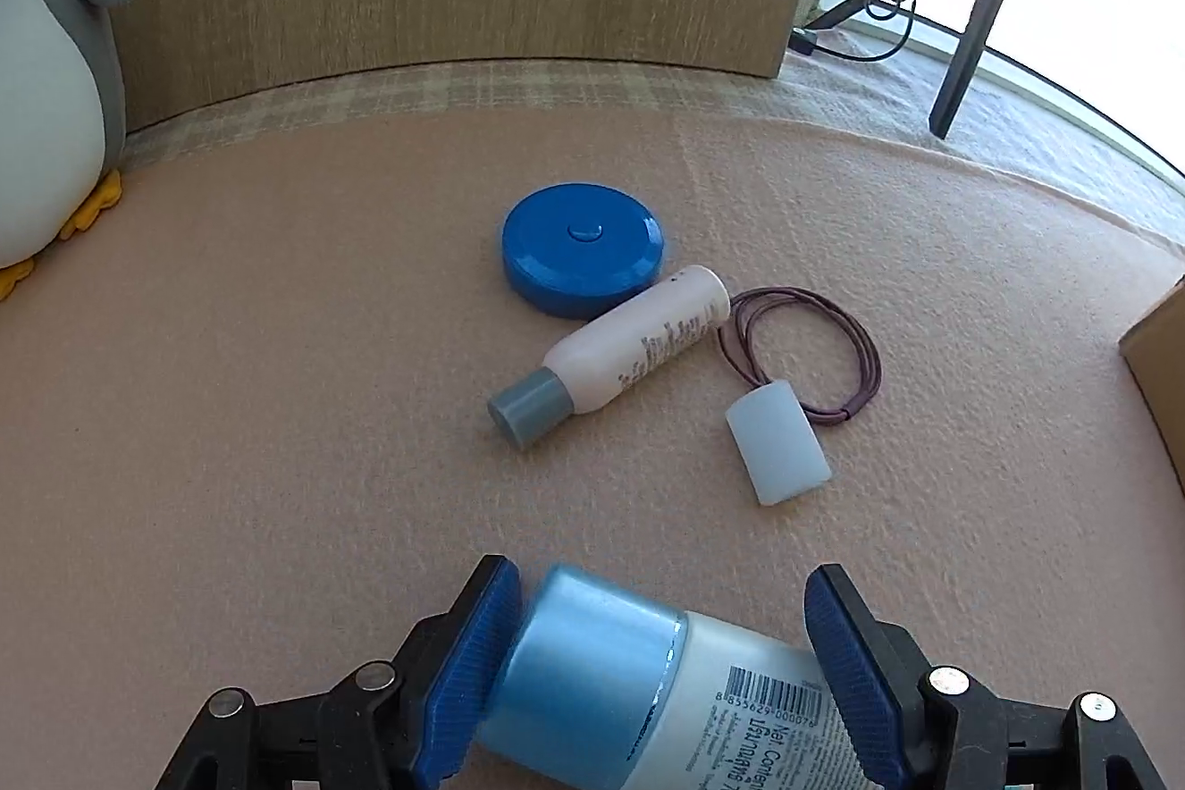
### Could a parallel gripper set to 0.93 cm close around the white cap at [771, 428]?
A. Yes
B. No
B

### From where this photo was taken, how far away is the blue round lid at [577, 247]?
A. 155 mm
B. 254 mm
A

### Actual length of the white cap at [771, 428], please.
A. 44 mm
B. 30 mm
B

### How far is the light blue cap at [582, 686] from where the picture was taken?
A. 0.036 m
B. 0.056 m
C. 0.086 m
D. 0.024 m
C

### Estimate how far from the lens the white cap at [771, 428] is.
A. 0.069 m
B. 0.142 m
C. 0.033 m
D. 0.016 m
B

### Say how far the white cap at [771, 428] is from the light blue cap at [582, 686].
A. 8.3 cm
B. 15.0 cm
A

